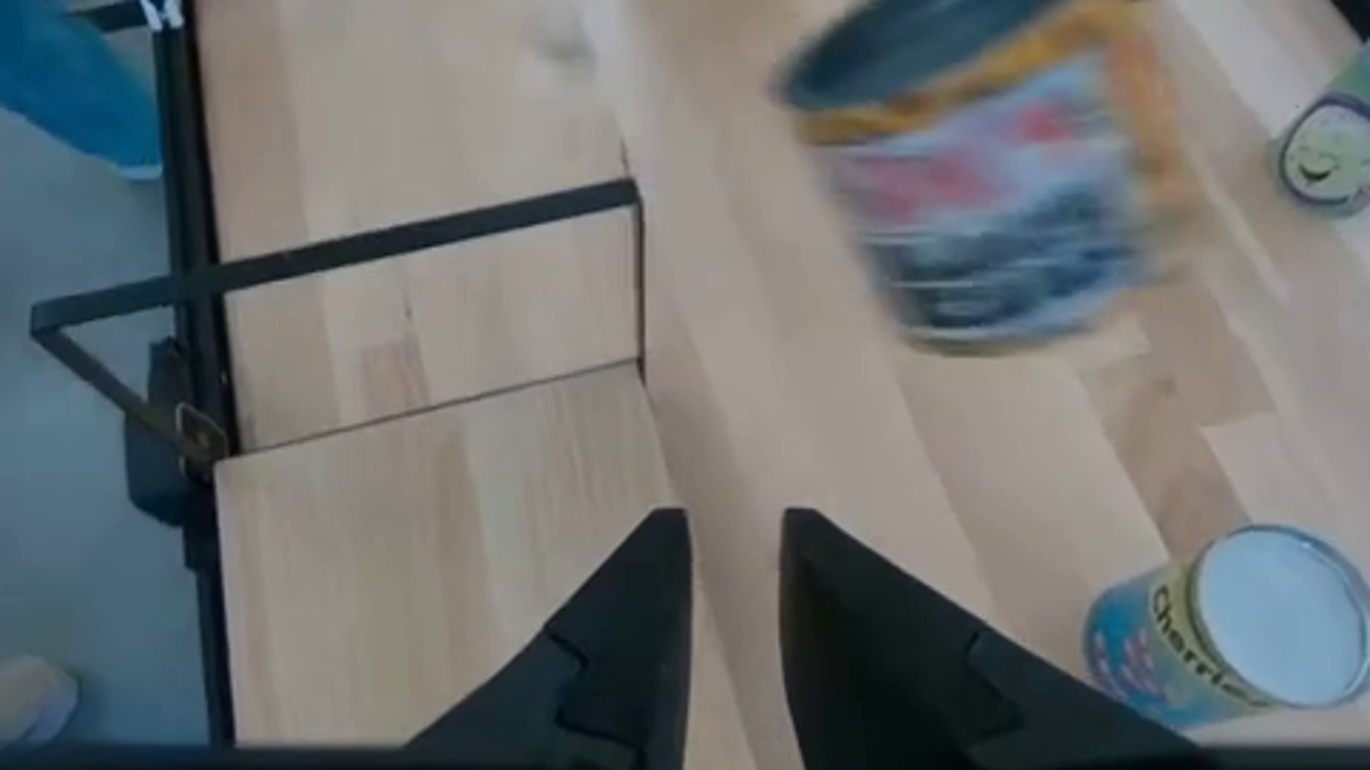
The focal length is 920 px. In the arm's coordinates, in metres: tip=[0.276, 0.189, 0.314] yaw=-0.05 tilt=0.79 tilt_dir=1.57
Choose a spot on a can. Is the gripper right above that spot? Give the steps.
Can: pixel (1240, 635)
Spot straight below the gripper: (719, 730)
Error right in the picture ≈ 0.192 m
Error up in the picture ≈ 0.030 m
Picture right, in the arm's axes = (cos(yaw), sin(yaw)) = (cos(-0.05), sin(-0.05)) = (0.999, -0.050)
Picture up, in the arm's axes = (-sin(yaw), cos(yaw)) = (0.050, 0.999)
Move = error right · picture right + error up · picture up = 0.192 · (0.999, -0.050) + 0.030 · (0.050, 0.999) = (0.193, 0.020) m
Goal = tip + move = (0.276, 0.189) + (0.193, 0.020) = (0.469, 0.209) m
Length of the move = √(0.193² + 0.020²) = 0.194 m
Lined up (within 0.02 m)? 0.194 ≥ 0.02, so no
